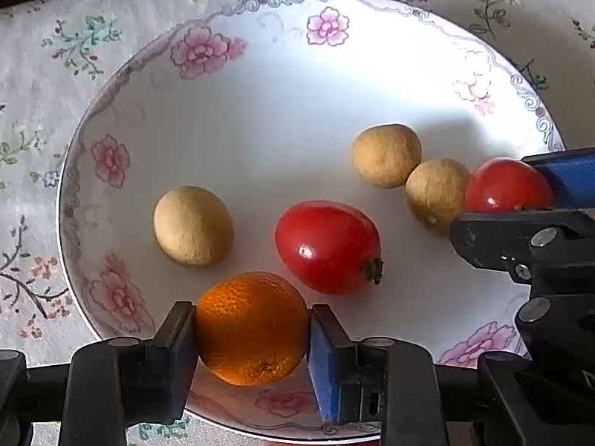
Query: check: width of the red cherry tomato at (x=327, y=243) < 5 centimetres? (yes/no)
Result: Yes.
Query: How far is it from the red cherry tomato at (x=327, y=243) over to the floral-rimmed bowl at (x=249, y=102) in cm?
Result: About 8.6 centimetres.
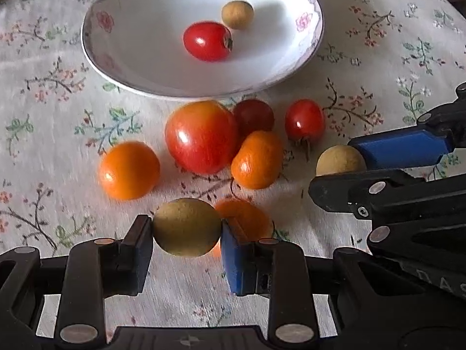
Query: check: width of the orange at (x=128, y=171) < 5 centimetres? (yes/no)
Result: Yes.
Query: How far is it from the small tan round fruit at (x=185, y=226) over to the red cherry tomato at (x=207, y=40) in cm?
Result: About 14.5 centimetres.
